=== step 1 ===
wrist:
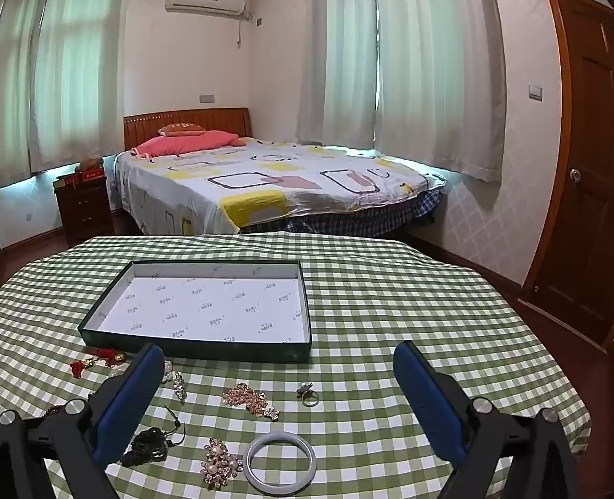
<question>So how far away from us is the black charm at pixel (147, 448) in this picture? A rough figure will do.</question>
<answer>Approx. 0.19 m.</answer>
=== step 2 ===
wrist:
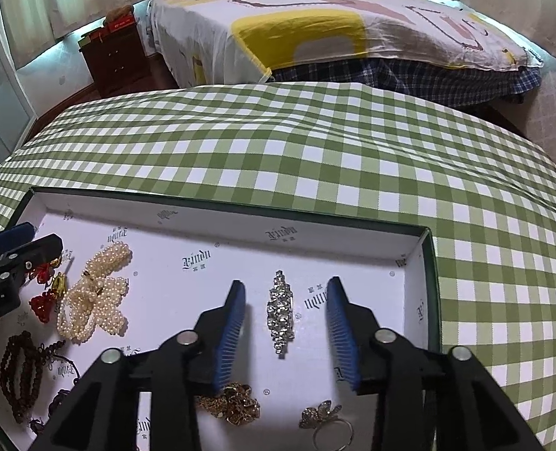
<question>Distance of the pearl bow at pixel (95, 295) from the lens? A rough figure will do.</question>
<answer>Approx. 0.14 m.</answer>
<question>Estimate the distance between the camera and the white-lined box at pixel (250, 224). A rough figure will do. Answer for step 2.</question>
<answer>Approx. 0.14 m.</answer>
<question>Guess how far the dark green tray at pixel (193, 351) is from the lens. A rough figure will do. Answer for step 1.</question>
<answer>Approx. 0.32 m.</answer>
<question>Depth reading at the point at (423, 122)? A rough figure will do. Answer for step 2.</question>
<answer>Approx. 0.26 m.</answer>
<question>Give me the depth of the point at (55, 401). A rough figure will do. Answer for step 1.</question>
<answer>Approx. 0.21 m.</answer>
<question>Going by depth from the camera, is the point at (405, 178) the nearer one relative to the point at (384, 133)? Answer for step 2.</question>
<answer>Yes.</answer>
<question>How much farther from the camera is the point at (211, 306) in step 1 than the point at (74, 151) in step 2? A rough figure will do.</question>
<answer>0.18 m.</answer>
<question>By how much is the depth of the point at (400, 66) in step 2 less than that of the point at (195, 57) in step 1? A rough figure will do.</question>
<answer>1.87 m.</answer>
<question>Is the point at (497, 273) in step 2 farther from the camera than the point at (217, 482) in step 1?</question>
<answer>No.</answer>
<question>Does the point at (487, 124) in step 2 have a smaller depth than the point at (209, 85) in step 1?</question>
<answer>Yes.</answer>
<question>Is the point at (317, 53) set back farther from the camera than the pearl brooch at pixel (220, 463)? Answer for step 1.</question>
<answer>Yes.</answer>
